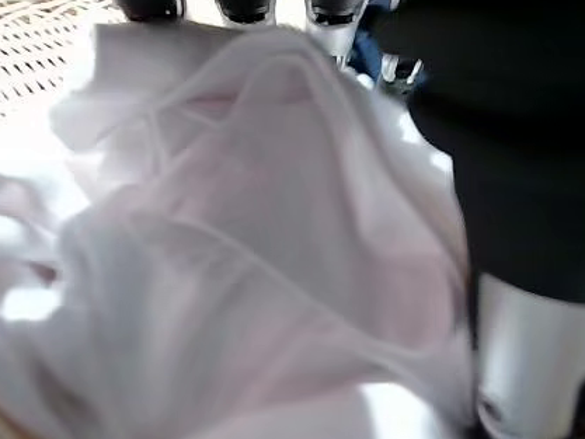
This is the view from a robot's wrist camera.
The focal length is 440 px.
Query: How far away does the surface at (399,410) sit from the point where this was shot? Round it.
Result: The camera is 9 centimeters from the surface at (399,410).
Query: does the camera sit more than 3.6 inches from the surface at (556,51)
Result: no
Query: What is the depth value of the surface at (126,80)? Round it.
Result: Approximately 11 centimeters.
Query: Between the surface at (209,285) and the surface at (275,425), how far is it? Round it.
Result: I'd say 3 centimeters.
